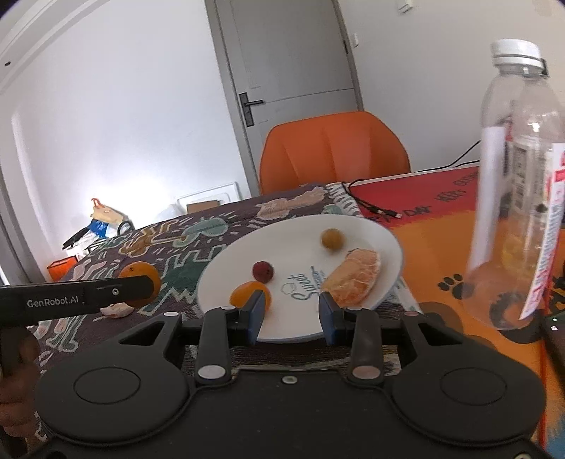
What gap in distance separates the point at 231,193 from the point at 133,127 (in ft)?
3.01

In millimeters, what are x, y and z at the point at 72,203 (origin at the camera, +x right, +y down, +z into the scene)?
(-1941, -268, 1745)

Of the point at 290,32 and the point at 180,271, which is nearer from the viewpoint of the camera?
the point at 180,271

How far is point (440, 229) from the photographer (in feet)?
1.10

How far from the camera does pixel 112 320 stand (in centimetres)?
28.4

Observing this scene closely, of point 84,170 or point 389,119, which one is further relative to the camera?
point 84,170

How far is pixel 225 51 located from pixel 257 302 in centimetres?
184.4

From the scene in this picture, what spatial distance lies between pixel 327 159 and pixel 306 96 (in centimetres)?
99.6

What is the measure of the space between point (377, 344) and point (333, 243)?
9.31 inches

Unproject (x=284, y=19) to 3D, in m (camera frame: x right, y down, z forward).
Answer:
(-0.038, -1.436, 1.343)

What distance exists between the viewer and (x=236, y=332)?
0.09 m

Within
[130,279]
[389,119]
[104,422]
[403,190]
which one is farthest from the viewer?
[389,119]

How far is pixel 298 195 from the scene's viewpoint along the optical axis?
0.56 meters

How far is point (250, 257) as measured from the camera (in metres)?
0.32

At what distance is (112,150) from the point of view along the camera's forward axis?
5.320ft

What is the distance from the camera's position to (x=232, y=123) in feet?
5.34

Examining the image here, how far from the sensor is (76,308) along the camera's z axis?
10.6 centimetres

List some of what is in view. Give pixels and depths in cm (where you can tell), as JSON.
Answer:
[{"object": "peeled segment", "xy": [357, 281], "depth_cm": 22.4}, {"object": "kumquat", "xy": [247, 295]}, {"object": "plate", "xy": [226, 261], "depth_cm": 30.5}, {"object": "held orange", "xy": [140, 275]}, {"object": "clear bottle", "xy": [519, 184]}]
